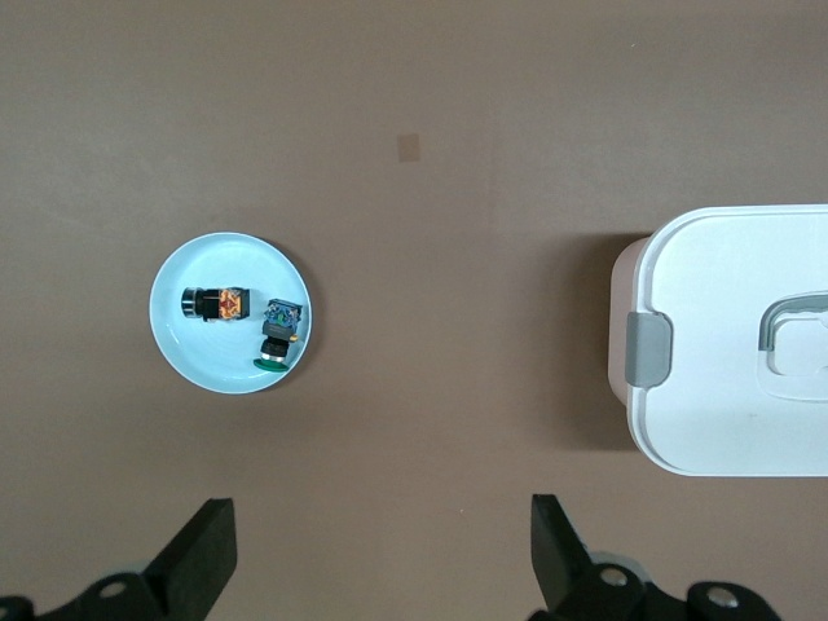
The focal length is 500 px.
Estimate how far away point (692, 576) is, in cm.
62.0
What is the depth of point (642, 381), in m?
0.433
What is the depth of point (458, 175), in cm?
56.0
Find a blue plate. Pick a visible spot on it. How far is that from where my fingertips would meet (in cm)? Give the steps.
Where the fingertips would meet: at (386, 505), depth ≈ 16.4 cm
Blue plate: at (214, 355), depth ≈ 59.2 cm
Ahead = object depth - fingertip depth = 59.2 - 16.4 = 42.8 cm
Right of the fingertips ≈ -23.1 cm
Down from the fingertips ≈ -1.6 cm
Total distance = √(ahead² + right² + down²) = √(42.8² + (-23.1)² + (-1.6)²) = 48.7 cm
